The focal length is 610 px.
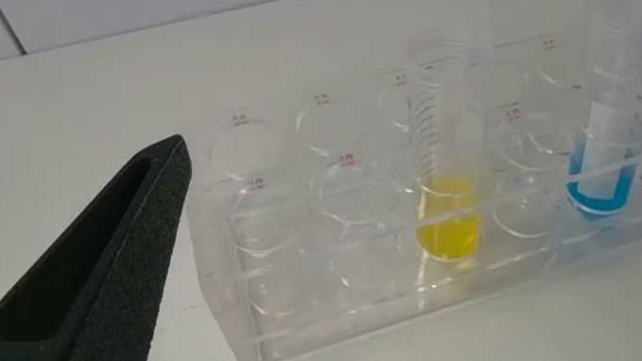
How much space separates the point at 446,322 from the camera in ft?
0.899

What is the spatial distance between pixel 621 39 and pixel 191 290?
0.713 feet

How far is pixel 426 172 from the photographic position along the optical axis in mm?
244

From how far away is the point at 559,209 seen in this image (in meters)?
0.300

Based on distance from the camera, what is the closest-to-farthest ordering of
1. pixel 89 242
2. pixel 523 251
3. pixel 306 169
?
pixel 89 242 → pixel 523 251 → pixel 306 169

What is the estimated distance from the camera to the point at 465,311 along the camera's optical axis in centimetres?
27.6

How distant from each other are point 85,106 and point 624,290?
1.044ft

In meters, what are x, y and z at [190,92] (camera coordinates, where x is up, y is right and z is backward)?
(0.054, -0.078, -0.379)

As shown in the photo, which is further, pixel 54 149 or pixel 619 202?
pixel 54 149

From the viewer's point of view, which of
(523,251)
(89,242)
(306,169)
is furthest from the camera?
(306,169)

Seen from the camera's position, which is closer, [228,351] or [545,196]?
[228,351]

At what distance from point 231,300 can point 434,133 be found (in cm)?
12.8

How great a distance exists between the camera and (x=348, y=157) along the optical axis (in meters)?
0.335

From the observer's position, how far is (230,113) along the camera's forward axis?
364 mm

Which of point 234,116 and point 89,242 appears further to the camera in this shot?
point 234,116

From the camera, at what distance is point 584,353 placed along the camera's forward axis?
0.258 metres

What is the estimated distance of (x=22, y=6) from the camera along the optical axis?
390mm

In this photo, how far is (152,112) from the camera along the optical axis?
372mm

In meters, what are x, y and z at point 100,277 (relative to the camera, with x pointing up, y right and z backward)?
(-0.013, -0.029, -0.084)

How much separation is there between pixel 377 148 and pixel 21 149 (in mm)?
203

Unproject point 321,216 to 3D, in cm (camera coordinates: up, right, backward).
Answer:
(-1.8, 0.1, -31.3)

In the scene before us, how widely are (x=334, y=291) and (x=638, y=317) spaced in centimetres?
14.1

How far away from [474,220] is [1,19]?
0.318 m
